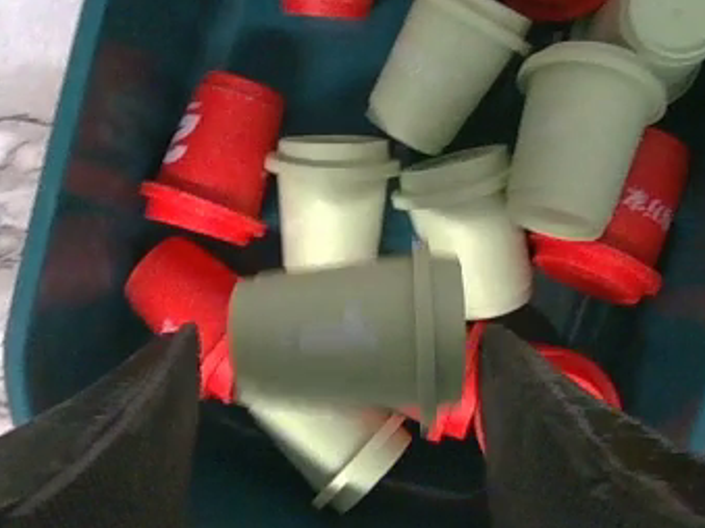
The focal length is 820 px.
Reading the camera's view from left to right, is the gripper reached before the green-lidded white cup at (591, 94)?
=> yes
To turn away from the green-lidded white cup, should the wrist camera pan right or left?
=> left
